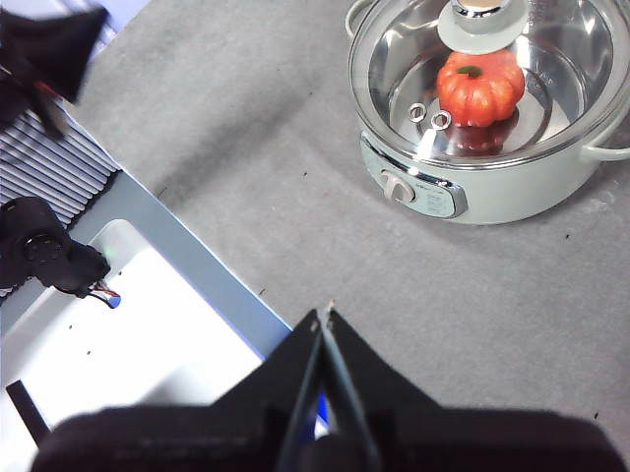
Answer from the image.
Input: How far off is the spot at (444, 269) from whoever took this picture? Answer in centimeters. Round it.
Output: About 46 cm
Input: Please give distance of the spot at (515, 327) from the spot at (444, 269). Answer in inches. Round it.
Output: About 3 in
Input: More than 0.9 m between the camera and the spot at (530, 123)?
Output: No
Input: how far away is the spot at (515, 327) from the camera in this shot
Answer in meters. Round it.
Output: About 0.42 m
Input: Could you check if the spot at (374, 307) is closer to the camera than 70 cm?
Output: Yes
